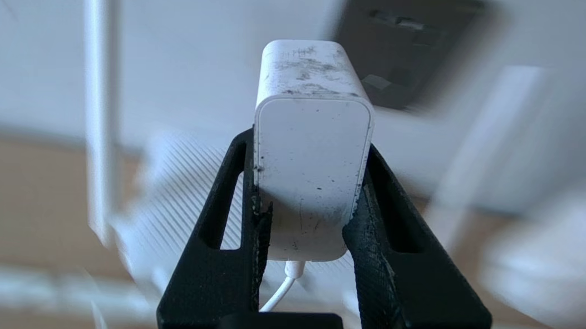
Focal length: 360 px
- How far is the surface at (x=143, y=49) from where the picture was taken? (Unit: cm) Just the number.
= 24.2
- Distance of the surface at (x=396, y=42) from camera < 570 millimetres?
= Yep.
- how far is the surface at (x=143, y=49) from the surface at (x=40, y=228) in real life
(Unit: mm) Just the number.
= 154
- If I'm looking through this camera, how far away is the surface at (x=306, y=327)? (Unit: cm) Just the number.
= 6.3
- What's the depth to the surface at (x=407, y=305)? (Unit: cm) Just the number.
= 6.9
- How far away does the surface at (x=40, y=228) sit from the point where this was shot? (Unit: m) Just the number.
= 0.257
